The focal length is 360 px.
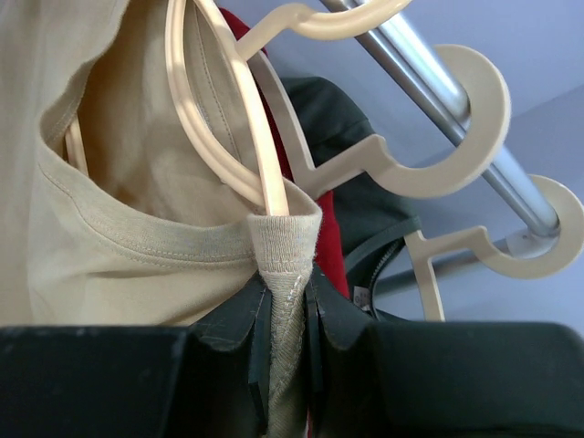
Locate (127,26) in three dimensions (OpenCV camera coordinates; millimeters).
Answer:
(-86, -102, 189)

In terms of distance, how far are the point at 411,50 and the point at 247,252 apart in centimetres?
10.6

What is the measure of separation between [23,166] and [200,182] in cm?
11.4

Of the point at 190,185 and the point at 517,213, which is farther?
the point at 517,213

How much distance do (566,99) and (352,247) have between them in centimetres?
31.0

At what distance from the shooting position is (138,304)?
6.51 inches

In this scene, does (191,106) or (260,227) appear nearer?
(260,227)

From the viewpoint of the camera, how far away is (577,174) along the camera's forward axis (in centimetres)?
37.9

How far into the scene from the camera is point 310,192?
0.234m

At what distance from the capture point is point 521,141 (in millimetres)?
431

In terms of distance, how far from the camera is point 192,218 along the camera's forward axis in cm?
18.0

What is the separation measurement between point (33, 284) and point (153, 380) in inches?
8.07

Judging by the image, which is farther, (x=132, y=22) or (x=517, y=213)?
(x=517, y=213)

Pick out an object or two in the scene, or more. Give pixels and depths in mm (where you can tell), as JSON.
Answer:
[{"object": "tan cotton t-shirt", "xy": [110, 247], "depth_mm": 162}, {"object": "pale wooden hanger", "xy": [262, 151]}]

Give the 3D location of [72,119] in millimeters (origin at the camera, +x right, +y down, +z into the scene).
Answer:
(-116, -52, 191)

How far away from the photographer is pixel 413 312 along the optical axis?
0.333m

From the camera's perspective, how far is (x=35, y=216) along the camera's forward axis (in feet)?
0.640

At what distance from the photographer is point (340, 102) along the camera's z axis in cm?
37.3
